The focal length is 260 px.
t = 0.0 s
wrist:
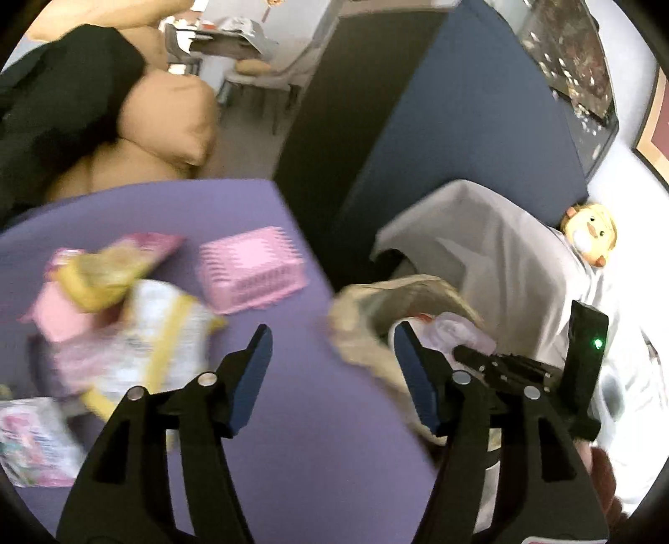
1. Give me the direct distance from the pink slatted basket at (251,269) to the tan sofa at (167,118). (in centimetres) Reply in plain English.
approx 32.7 cm
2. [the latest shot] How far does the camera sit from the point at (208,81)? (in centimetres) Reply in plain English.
Approximately 178.8 cm.
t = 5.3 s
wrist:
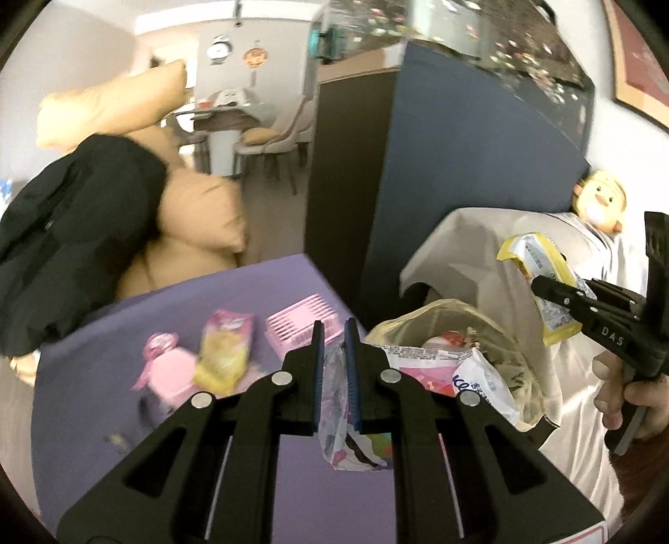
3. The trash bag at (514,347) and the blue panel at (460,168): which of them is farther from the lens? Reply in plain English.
The blue panel is farther.
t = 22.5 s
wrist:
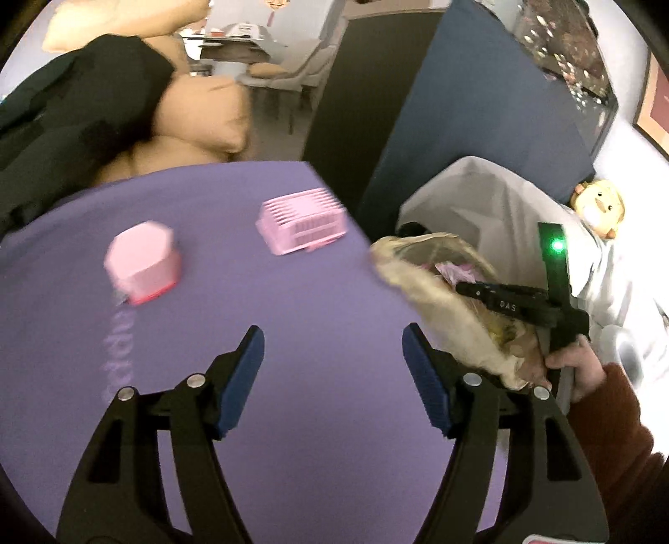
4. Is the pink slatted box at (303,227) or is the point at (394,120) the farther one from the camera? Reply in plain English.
The point at (394,120) sits farther back.
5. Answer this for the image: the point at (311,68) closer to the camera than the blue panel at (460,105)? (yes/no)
no
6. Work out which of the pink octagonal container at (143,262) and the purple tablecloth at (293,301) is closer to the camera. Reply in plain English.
The pink octagonal container is nearer.
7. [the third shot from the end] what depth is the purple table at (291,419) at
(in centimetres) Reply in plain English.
It's roughly 15.6 cm from the lens.
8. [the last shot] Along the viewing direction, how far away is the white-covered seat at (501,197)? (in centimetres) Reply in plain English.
34.0 cm, roughly.
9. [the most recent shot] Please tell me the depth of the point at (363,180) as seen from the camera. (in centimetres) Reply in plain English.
The camera is 44.7 cm from the point at (363,180).
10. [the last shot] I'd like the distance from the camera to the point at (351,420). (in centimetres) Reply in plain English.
15.8 cm from the camera.
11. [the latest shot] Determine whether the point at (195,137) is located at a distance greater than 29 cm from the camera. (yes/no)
yes
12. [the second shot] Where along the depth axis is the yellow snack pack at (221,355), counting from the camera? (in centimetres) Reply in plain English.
Around 25.4 cm.
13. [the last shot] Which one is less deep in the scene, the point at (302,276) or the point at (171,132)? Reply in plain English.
The nearer one is the point at (302,276).
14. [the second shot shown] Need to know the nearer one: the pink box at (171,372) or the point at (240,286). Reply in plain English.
The pink box at (171,372) is closer.
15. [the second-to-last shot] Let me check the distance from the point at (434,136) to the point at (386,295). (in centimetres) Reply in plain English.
My estimate is 33.1 cm.
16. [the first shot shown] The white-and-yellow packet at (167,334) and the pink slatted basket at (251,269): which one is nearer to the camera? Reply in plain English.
The white-and-yellow packet is nearer.
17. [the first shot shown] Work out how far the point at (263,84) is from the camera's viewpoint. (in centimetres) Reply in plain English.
Maybe 147.6 cm.
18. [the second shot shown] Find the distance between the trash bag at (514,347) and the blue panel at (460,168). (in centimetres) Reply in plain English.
It comes to 32.6 cm.
